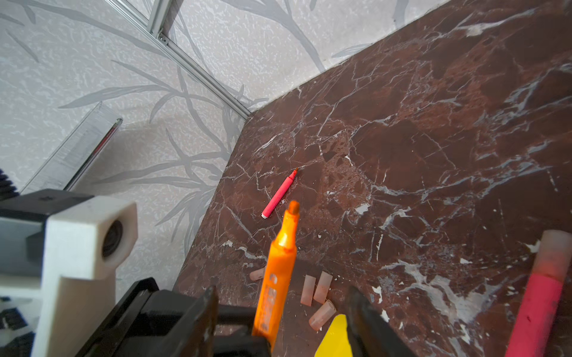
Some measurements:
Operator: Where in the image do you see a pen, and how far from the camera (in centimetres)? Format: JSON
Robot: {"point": [277, 271], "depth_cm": 11}
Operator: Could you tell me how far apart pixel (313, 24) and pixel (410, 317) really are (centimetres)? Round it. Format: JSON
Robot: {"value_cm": 57}
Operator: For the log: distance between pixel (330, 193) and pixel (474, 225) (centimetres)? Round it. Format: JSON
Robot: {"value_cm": 18}
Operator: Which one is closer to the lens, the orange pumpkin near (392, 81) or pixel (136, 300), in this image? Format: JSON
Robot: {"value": null}
